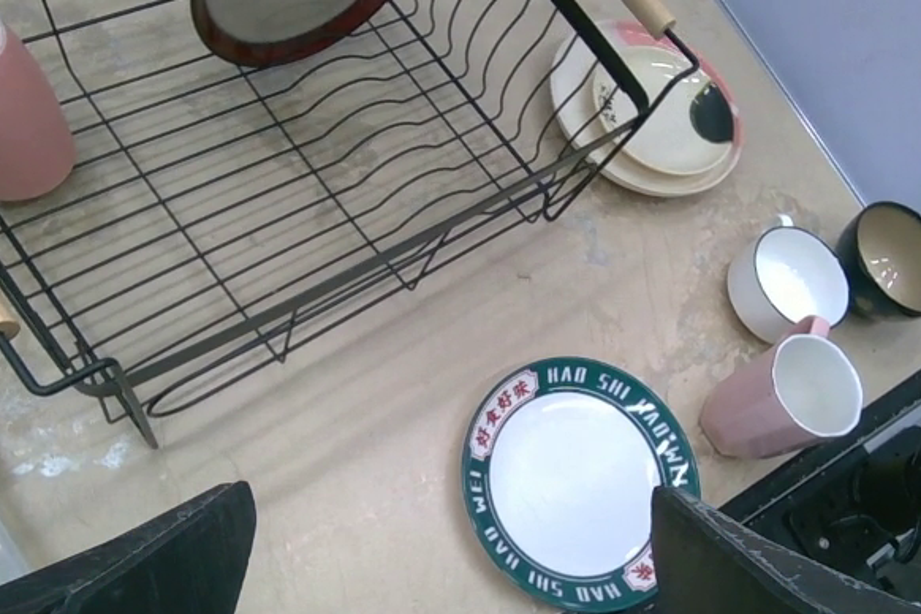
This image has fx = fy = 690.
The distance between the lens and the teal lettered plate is fifty-six centimetres.
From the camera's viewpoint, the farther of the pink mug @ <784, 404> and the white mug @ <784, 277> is the white mug.
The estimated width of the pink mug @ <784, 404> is eight centimetres.
